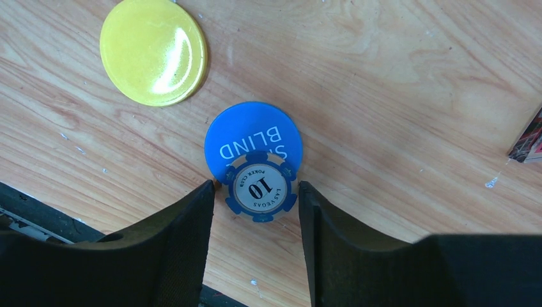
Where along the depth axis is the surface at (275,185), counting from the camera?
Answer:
14.1 centimetres, roughly.
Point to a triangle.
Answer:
I can't find the triangle in this picture.
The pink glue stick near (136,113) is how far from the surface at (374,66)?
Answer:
This photo doesn't show any pink glue stick.
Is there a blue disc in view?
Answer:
Yes.
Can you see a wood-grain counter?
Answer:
Yes.
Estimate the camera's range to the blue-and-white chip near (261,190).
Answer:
The camera is 14.1 centimetres from the blue-and-white chip near (261,190).
